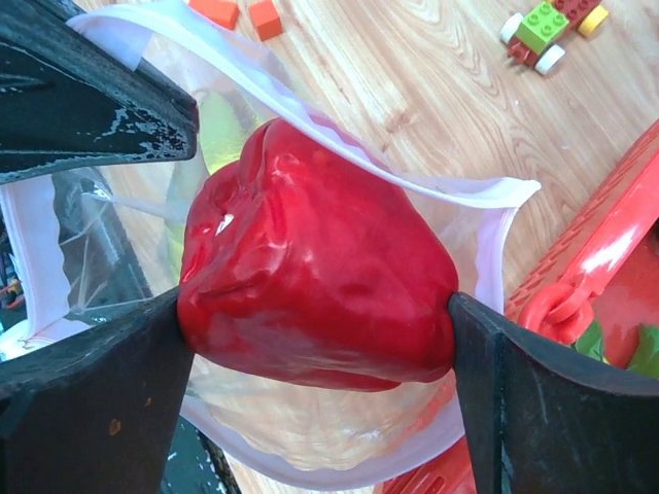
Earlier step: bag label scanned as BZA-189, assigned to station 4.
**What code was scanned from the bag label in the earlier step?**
BZA-189

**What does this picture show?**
A dark gripper holds a shiny red pepper at the opening of a clear plastic bag, above a wood-grain surface with toy blocks and a red plastic container nearby.

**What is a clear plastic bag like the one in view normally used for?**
It is normally used for storing or carrying items such as food.

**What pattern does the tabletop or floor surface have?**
Light wood grain

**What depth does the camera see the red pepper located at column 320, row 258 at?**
around 10.6 cm

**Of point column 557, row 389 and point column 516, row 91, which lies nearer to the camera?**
point column 557, row 389

